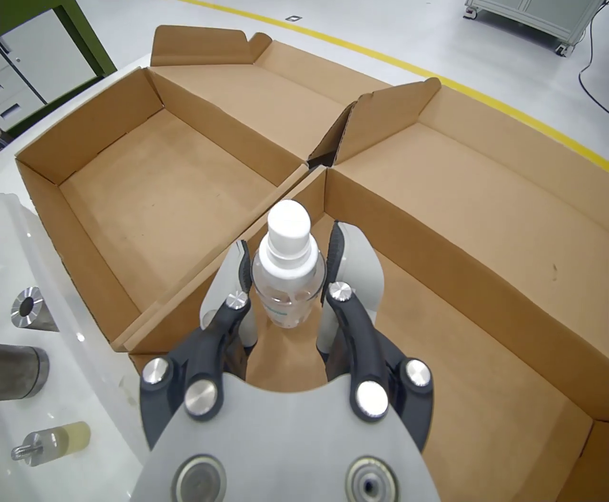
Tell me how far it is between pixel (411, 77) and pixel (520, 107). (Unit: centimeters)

They're about 64.6 cm apart.

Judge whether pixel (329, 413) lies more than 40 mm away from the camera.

yes

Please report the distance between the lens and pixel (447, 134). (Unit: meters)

Looks like 0.291 m.

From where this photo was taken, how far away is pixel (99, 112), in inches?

I'd say 11.9 in.

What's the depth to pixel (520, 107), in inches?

Looks like 46.6 in.

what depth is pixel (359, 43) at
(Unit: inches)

It's 61.0 in away.

